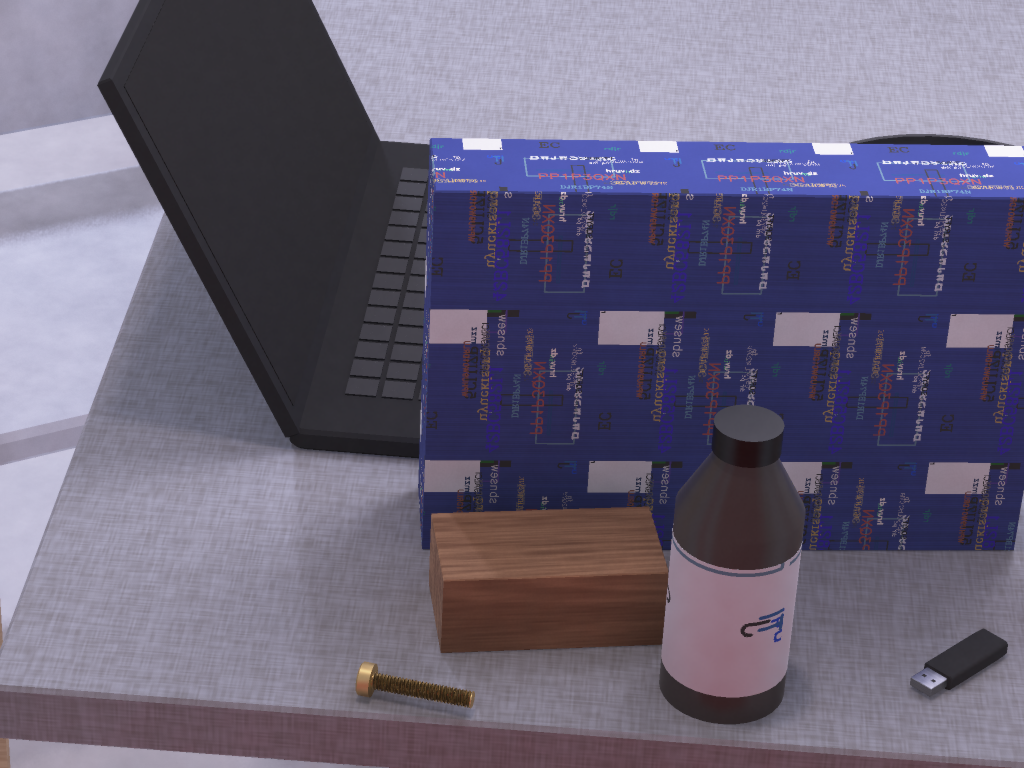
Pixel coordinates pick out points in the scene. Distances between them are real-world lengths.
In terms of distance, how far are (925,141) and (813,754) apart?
19.43 inches

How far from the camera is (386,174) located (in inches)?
64.82

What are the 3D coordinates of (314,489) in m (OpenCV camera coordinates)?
(-0.098, 0.052, 1.373)

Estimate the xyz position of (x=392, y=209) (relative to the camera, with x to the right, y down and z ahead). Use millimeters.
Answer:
(-69, -101, 1607)

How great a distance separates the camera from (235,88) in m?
1.465

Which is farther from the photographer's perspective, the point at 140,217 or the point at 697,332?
the point at 140,217

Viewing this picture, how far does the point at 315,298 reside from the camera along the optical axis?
4.864 ft

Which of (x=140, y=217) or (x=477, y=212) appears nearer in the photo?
(x=477, y=212)

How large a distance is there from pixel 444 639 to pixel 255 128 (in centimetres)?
35.0

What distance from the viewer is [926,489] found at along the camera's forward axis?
1332mm

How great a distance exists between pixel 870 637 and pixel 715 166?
230mm

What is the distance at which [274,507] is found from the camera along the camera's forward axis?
4.454 feet

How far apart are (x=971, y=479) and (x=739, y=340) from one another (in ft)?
0.463

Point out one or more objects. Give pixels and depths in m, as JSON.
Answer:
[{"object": "block", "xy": [547, 579], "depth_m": 1.247}, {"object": "plug", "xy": [959, 662], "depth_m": 1.260}]

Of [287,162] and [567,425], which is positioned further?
[287,162]

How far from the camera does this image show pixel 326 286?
1.506 m

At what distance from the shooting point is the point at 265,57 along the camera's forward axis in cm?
152.8

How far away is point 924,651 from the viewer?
1280mm
